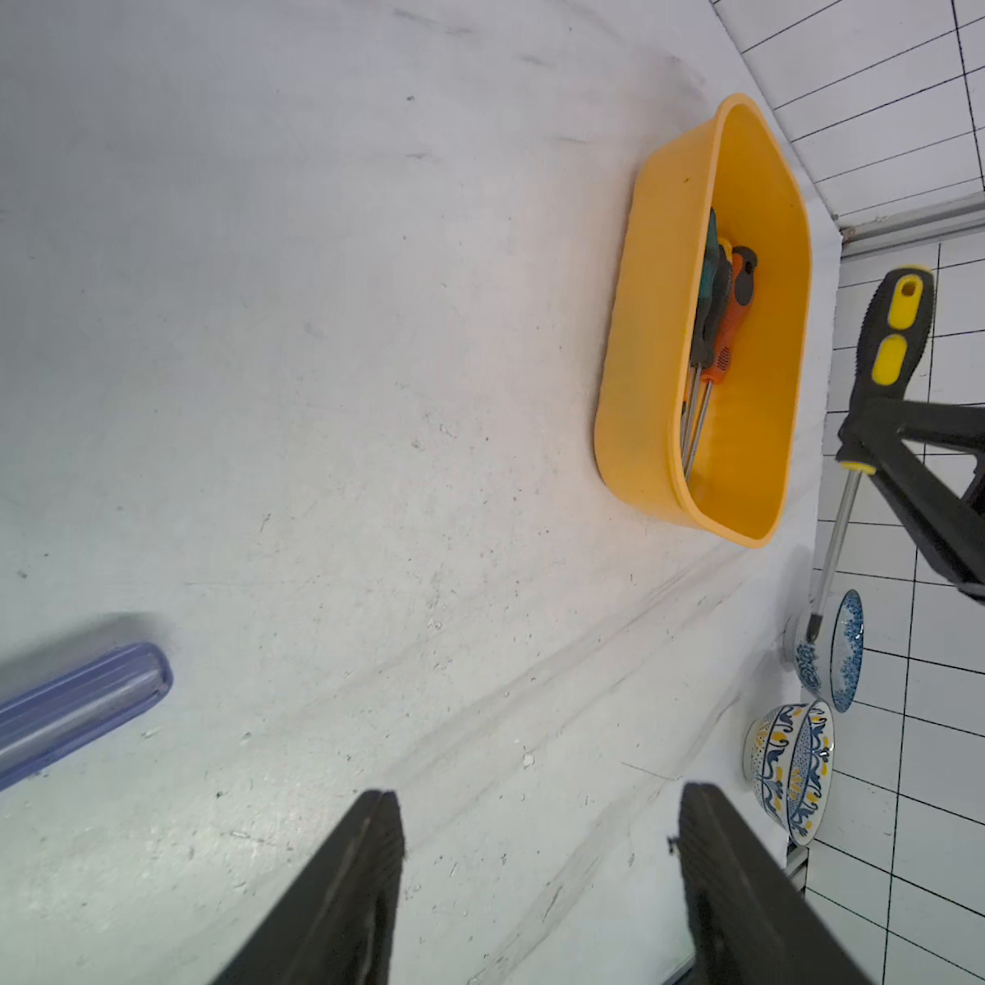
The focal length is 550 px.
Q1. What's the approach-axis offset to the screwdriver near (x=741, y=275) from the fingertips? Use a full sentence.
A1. For the fingertips to be even with the screwdriver near (x=741, y=275), the arm must advance 37.4 cm.

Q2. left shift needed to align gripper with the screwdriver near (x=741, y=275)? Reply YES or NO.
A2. NO

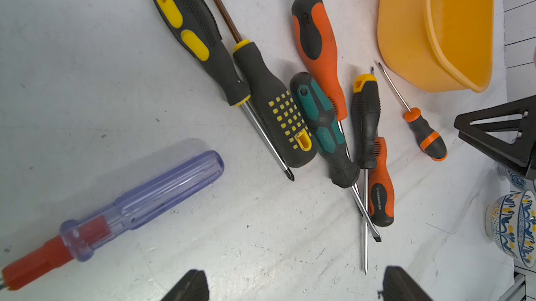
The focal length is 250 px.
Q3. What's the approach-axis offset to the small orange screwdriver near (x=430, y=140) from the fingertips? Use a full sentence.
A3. For the fingertips to be even with the small orange screwdriver near (x=430, y=140), the arm must advance 20.6 cm.

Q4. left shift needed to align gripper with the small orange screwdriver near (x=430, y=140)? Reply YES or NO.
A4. NO

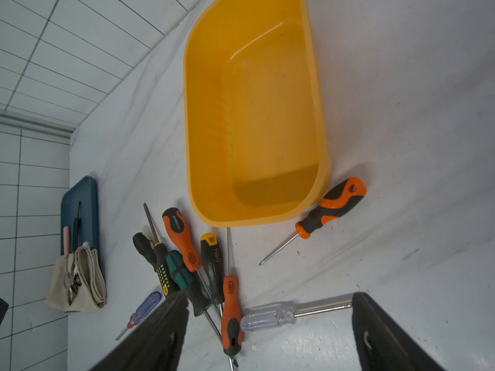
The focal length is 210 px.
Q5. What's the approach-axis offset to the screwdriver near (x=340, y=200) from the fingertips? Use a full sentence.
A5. For the fingertips to be even with the screwdriver near (x=340, y=200), the arm must advance 10.2 cm.

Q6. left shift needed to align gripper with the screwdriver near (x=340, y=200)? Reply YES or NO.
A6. NO

